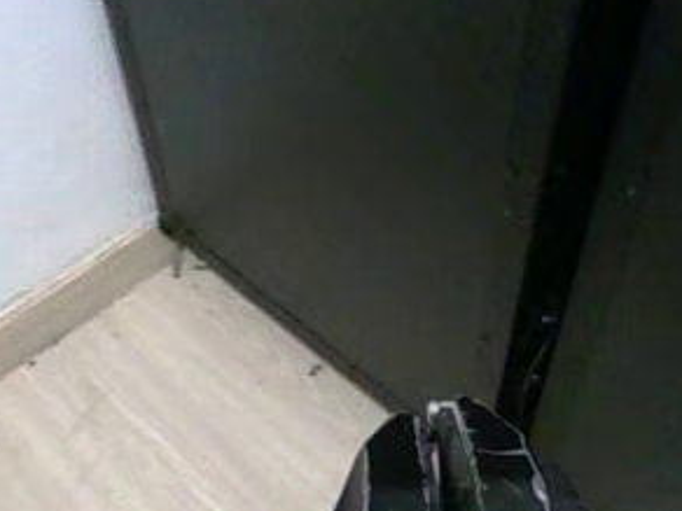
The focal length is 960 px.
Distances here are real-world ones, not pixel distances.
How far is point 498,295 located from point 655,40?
0.237 meters

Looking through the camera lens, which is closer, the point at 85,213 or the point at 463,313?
the point at 463,313

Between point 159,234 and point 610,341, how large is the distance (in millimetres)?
597

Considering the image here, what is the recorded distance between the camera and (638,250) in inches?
23.79

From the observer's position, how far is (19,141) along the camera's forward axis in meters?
0.916

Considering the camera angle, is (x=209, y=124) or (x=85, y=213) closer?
(x=209, y=124)

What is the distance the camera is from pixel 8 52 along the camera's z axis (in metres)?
0.858

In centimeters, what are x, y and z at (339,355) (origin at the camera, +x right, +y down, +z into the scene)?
(0.0, 10.2, 95.6)

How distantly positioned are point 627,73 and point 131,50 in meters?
0.513

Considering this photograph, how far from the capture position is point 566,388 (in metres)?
0.744

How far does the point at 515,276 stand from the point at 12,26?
1.598 ft

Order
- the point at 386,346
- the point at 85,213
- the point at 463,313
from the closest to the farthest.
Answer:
the point at 463,313, the point at 386,346, the point at 85,213

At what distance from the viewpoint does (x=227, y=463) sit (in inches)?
38.42

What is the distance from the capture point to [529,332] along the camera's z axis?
71.1cm

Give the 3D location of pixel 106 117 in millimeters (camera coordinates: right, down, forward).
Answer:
(-230, -133, 970)

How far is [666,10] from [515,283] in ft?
0.757

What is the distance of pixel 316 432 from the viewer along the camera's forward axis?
0.994 metres

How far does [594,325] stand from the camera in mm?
676

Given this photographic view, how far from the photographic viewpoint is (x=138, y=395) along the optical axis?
3.404 ft

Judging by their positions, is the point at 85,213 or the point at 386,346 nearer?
the point at 386,346

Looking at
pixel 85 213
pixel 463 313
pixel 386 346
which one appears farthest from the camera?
pixel 85 213

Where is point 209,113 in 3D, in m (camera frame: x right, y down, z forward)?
(-0.114, -0.123, 0.863)

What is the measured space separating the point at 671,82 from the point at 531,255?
16.5 centimetres
